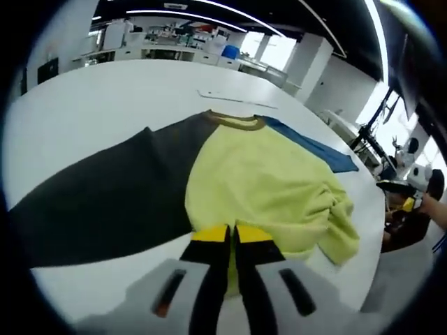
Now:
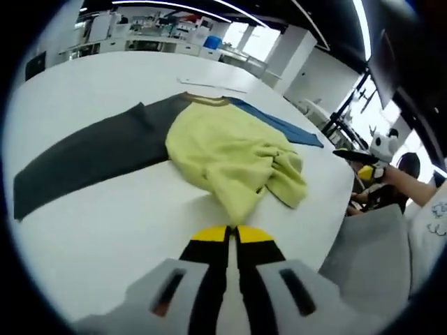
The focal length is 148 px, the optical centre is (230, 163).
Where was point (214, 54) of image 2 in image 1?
[233, 64]
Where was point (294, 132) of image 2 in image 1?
[333, 158]
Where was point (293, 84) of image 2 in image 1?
[313, 94]
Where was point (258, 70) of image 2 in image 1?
[278, 80]
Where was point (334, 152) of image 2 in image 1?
[376, 184]
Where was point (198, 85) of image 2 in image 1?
[224, 100]
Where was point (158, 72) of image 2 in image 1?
[175, 82]
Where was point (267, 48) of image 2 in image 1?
[285, 57]
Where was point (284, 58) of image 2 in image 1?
[303, 68]
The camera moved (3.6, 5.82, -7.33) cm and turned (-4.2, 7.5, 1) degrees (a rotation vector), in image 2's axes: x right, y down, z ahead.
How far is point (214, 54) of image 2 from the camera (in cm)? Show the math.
In image 1: (233, 64)
Lens distortion: too large to triangulate
Depth ≈ 197.8 cm
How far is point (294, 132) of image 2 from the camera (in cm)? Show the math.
In image 1: (333, 158)
Lens distortion: too large to triangulate
Depth ≈ 48.1 cm
